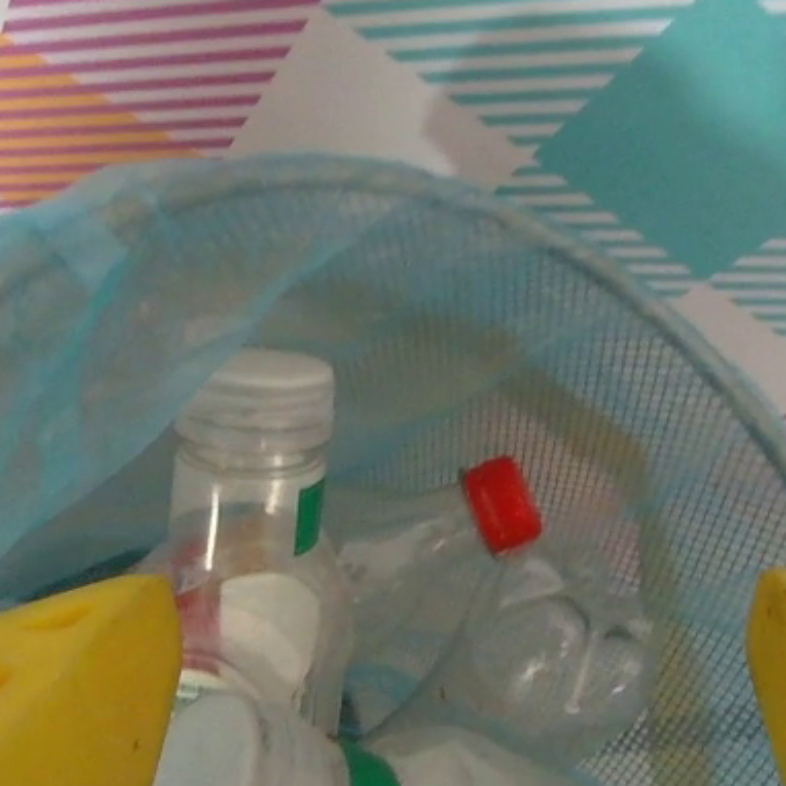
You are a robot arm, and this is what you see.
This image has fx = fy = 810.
<question>Determine how far the end effector tips are from the bin at (686, 472). Answer in inches. Return JSON.</question>
<answer>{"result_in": 7.0}</answer>
<question>sideways offset the white-capped bottle at (258, 492) vs gripper
Answer in inches. Return JSON. Use signs: + is left.</question>
<answer>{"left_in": 2.0}</answer>
<question>remaining TCP advance to the white-capped bottle at (258, 492)? Answer in inches. Return JSON.</question>
<answer>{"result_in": 3.8}</answer>
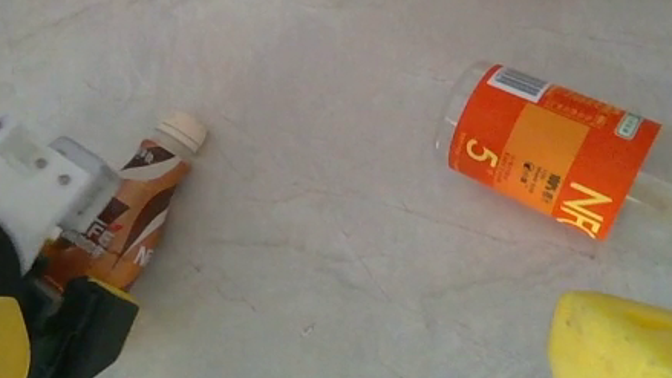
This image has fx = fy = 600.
<question>Determine how far the end effector tips are from the orange bottle at (551, 152). Answer in inches. Return JSON.</question>
<answer>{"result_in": 8.0}</answer>
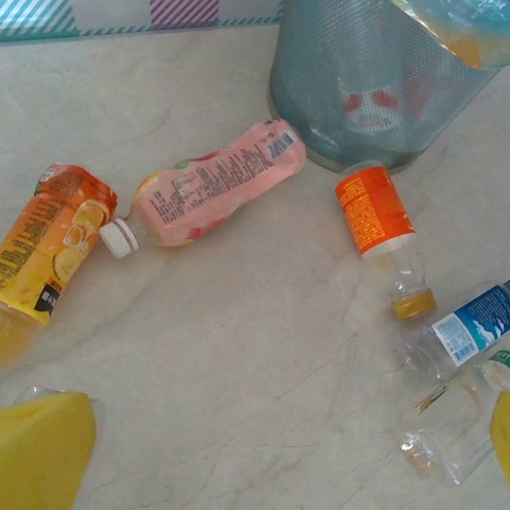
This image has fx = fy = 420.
<question>Determine how far the end effector tips are from the pink bottle. Answer in inches. Return JSON.</question>
<answer>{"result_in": 11.8}</answer>
